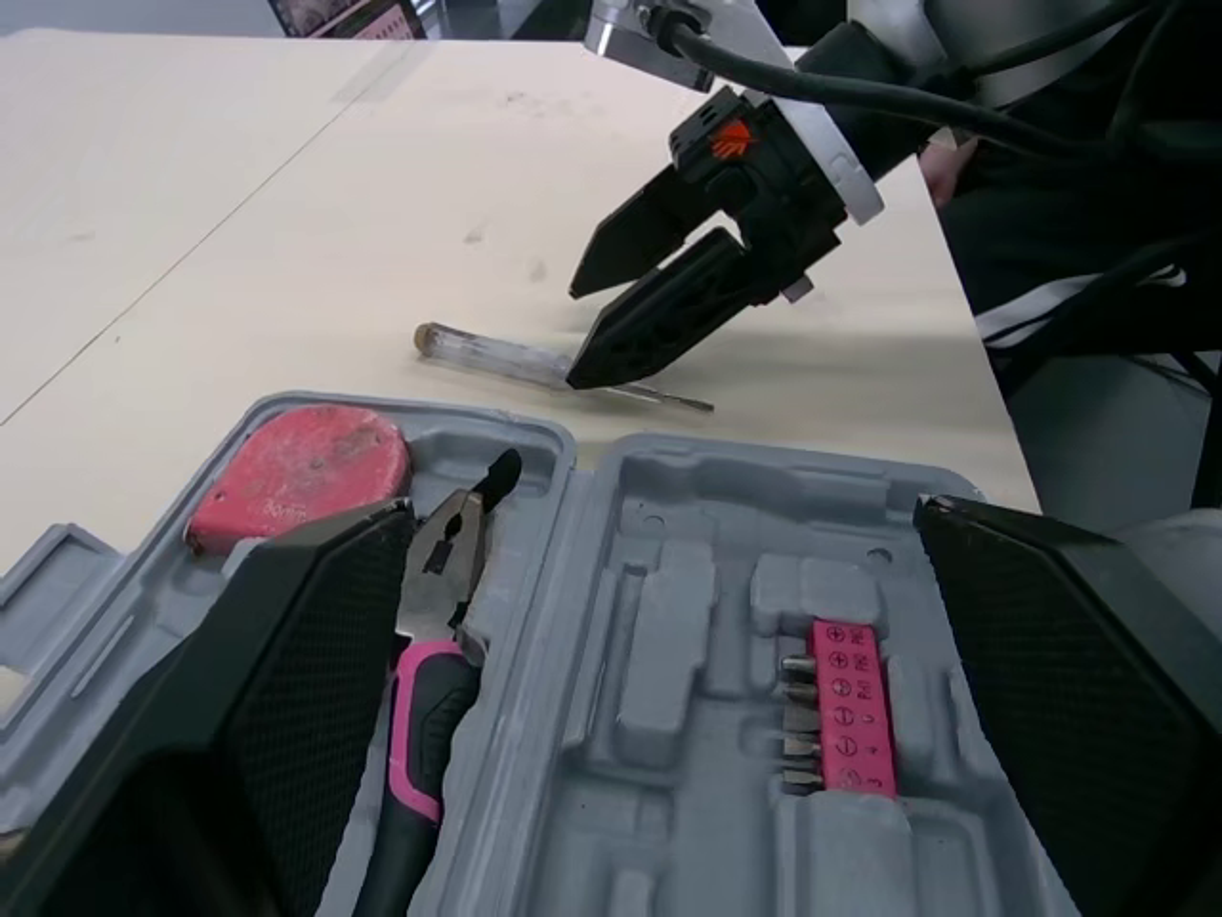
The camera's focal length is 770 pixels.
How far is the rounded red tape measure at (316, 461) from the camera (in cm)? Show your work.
Real size ≈ 6.5 cm
Opposite edges: (200, 501), (401, 433)
Size in the image = √((401 − 200)² + (501 − 433)²) = 212 px
Depth = focal length × real size / size in the image = 770 × 6.5 / 212 = 23.6 cm
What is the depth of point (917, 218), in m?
0.38
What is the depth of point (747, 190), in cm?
24.0
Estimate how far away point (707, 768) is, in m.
0.18
